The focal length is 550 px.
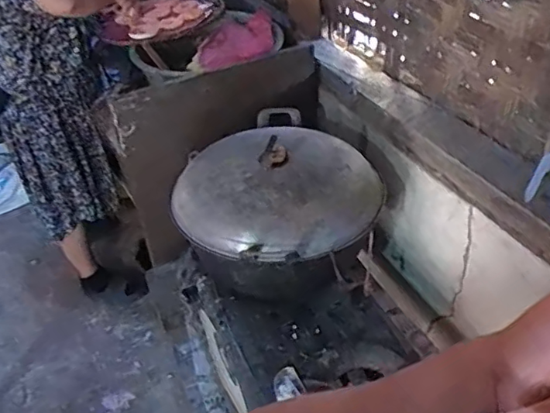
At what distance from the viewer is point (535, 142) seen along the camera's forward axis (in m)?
1.074

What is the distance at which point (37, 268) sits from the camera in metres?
2.056

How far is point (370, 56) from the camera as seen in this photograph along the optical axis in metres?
1.594

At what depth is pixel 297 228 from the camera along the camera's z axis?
104.8 centimetres

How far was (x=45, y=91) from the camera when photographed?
4.934ft

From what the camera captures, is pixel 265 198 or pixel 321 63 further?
pixel 321 63

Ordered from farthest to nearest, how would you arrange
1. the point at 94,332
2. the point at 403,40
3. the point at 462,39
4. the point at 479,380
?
the point at 94,332 → the point at 403,40 → the point at 462,39 → the point at 479,380

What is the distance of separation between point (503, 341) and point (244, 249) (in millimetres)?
759

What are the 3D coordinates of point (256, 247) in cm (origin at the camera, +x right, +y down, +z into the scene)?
(-3.4, 7.7, 102.8)

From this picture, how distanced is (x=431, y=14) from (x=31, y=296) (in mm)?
1652

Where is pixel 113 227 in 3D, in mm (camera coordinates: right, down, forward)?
(-697, 90, 2367)

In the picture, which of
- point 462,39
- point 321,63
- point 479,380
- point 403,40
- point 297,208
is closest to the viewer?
point 479,380

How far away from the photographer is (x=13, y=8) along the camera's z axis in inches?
52.11

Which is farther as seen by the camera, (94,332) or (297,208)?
(94,332)

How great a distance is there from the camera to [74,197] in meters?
1.704

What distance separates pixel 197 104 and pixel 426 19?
0.577m

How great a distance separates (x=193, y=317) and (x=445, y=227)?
0.623m

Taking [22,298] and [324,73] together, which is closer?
[324,73]

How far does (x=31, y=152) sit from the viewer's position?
1.561m

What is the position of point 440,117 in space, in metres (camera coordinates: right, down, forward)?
(0.380, -0.205, 1.258)

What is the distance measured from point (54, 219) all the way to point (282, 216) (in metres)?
0.990

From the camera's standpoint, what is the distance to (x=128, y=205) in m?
2.341
